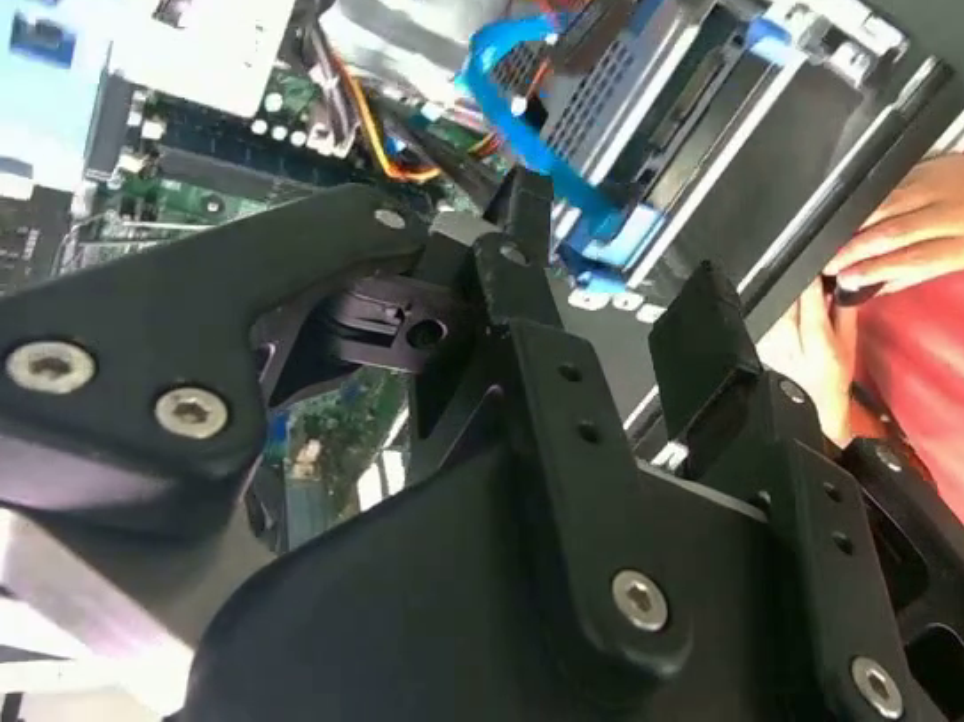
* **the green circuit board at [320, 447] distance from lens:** 46.0 cm
